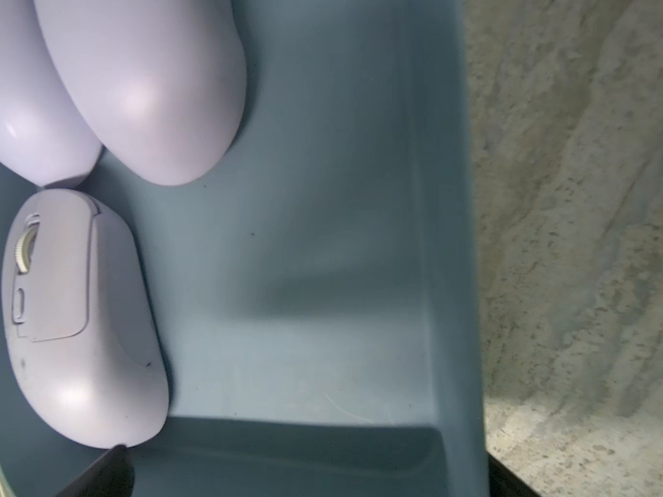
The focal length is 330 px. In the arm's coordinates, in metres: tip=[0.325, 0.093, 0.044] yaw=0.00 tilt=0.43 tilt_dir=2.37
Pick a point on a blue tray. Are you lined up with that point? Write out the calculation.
Blue tray: at (314, 464)
Spot straight below the gripper: (322, 398)
Gap right in the picture ≈ -0.002 m
Gap up in the picture ≈ -0.026 m
Picture right, in the arm's axes = (cos(yaw), sin(yaw)) = (cos(0.00), sin(0.00)) = (1.000, 0.000)
Picture up, in the arm's axes = (-sin(yaw), cos(yaw)) = (0.000, 1.000)
Move = gap right · picture right + gap up · picture up = -0.002 · (1.000, 0.000) + (-0.026) · (0.000, 1.000) = (-0.002, -0.026) m
New position = tip + move = (0.325, 0.093) + (-0.002, -0.026) = (0.323, 0.067) m
Length of the move = √((-0.002)² + (-0.026)²) = 0.026 m
Lined up (within 0.02 m)? 0.026 ≥ 0.02, so no
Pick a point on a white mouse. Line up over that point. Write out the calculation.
White mouse: at (84, 351)
Spot straight below the gripper: (322, 398)
Gap right in the picture ≈ -0.086 m
Gap up in the picture ≈ 0.020 m
Picture right, in the arm's axes = (cos(yaw), sin(yaw)) = (cos(0.00), sin(0.00)) = (1.000, 0.000)
Picture up, in the arm's axes = (-sin(yaw), cos(yaw)) = (0.000, 1.000)
Move = gap right · picture right + gap up · picture up = -0.086 · (1.000, 0.000) + 0.020 · (0.000, 1.000) = (-0.086, 0.020) m
New position = tip + move = (0.325, 0.093) + (-0.086, 0.020) = (0.239, 0.113) m
Length of the move = √((-0.086)² + 0.020²) = 0.088 m
Lined up to begin with (within 0.02 m)? 0.088 ≥ 0.02, so no
